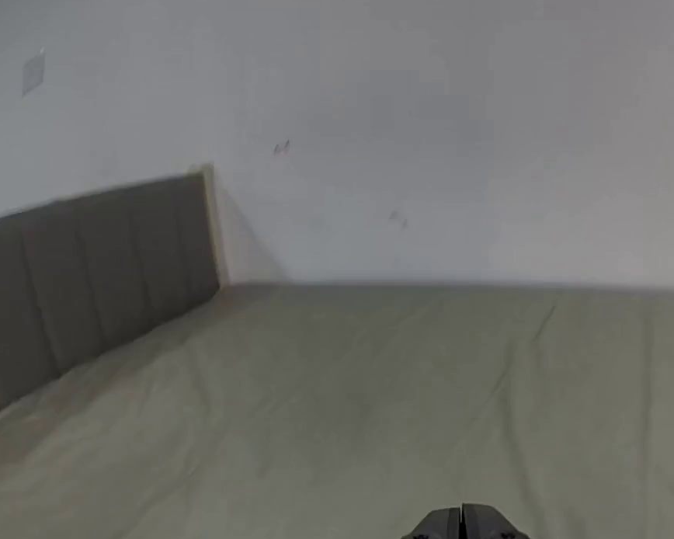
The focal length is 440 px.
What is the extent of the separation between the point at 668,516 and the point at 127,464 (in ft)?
1.986

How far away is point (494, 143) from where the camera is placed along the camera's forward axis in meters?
1.001

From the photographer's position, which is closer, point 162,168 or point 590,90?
point 590,90

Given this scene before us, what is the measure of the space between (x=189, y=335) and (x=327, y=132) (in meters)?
0.631

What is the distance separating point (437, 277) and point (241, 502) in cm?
85.6

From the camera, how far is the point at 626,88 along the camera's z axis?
0.822 m

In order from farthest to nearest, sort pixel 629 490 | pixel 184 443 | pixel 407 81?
pixel 407 81 → pixel 184 443 → pixel 629 490

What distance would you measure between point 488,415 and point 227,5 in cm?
136.5

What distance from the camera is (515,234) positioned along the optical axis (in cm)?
103.0

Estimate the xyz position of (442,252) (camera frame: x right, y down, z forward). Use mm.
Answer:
(271, -47, 1129)

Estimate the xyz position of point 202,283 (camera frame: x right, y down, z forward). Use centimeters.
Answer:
(-38.1, 3.1, 122.6)

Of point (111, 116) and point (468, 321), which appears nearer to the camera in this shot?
point (468, 321)

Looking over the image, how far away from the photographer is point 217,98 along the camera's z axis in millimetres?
1322

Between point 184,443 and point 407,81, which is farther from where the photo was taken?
point 407,81

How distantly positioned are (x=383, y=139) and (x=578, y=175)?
0.498m

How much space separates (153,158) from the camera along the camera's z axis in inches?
58.87

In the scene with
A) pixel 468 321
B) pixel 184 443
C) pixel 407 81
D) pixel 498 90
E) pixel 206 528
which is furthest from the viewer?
pixel 407 81

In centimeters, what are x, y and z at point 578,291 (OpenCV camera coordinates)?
(55.5, 4.4, 91.3)

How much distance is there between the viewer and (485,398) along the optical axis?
52.7cm

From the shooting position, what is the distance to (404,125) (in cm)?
109.1

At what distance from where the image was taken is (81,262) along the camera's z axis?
2.919 ft

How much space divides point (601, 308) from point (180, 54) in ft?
4.774

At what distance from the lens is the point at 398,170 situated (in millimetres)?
1128
